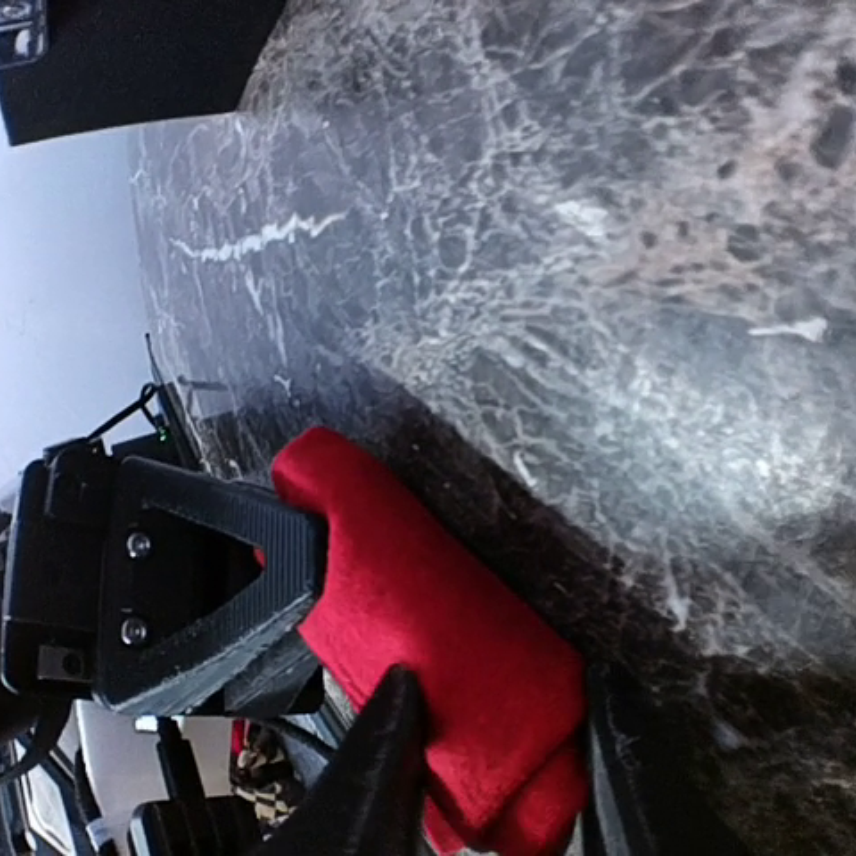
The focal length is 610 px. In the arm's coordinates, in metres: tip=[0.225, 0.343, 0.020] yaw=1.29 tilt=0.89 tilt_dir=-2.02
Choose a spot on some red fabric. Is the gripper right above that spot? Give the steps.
Red fabric: at (412, 601)
Going straight down, the gripper lands at: (567, 698)
Offset right in the image: about -0.016 m
Offset up in the image: about 0.022 m
Image right, in the arm's axes = (cos(yaw), sin(yaw)) = (cos(1.29), sin(1.29)) = (0.277, 0.961)
Image up, in the arm's axes = (-sin(yaw), cos(yaw)) = (-0.961, 0.277)
Move = offset right * image right + offset up * image up = -0.016 * (0.277, 0.961) + 0.022 * (-0.961, 0.277) = (-0.026, -0.009) m
Target = tip + move = (0.225, 0.343) + (-0.026, -0.009) = (0.199, 0.334) m
Distance to move = sqrt((-0.026)^2 + (-0.009)^2) = 0.028 m
Lined up (within 0.02 m)? 0.028 >= 0.02, so no
